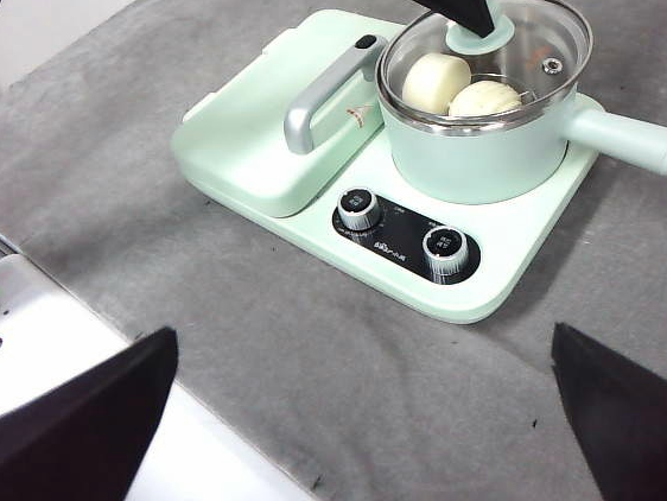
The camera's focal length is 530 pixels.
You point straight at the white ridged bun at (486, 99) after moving 95mm to the right and 4mm up.
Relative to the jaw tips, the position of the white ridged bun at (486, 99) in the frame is higher.
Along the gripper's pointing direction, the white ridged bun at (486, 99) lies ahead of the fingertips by 320mm.
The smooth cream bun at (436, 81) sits 350mm from the gripper's fingertips.
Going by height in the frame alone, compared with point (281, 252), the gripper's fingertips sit lower.
